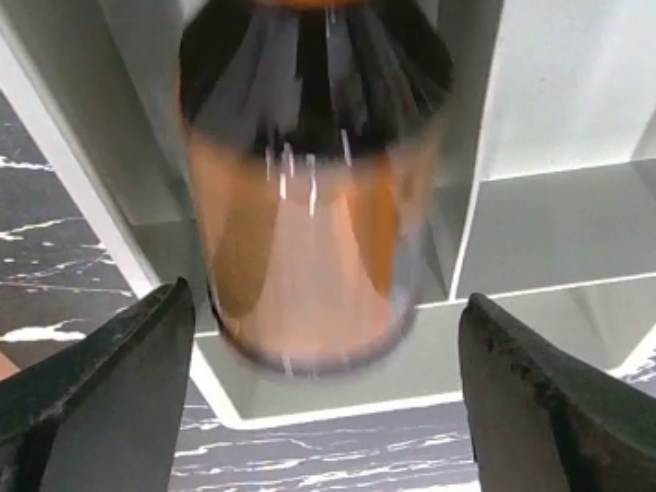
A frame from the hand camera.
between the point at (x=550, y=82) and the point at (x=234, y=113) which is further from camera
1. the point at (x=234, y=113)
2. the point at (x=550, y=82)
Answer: 2
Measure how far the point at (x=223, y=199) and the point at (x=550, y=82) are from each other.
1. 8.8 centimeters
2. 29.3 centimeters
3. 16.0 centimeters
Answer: 1
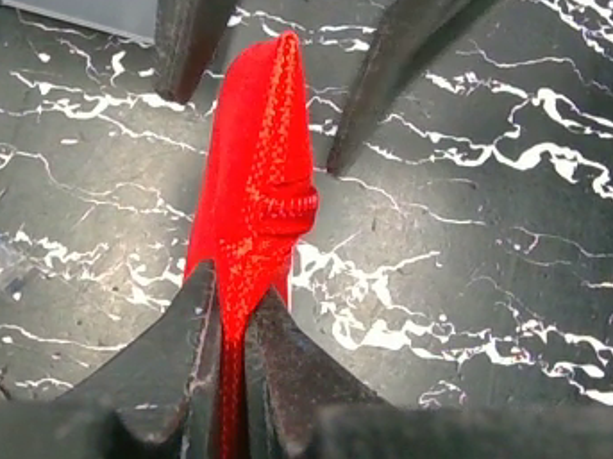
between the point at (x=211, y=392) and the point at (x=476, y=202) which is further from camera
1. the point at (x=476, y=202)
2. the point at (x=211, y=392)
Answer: 1
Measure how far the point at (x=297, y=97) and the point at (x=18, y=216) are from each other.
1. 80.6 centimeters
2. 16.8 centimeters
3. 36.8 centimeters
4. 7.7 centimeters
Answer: 3
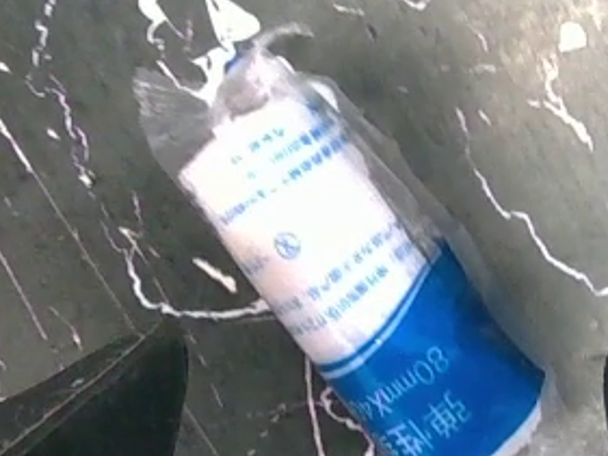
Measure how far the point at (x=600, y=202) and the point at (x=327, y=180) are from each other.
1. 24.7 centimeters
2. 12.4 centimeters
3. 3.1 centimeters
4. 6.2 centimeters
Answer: 4
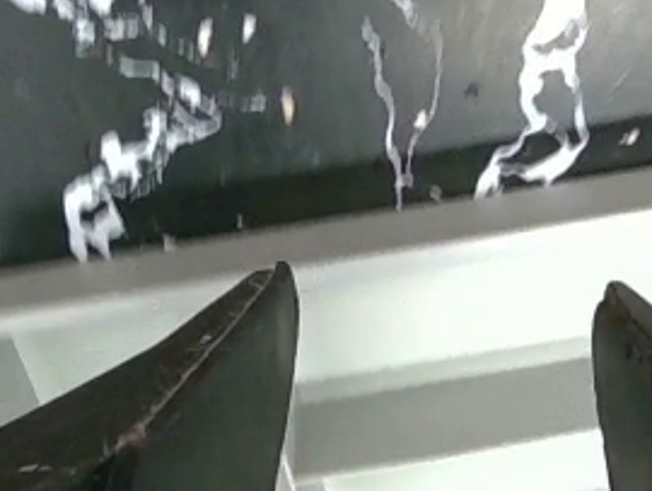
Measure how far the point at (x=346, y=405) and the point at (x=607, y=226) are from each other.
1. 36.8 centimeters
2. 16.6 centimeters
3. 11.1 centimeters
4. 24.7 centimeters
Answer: 3
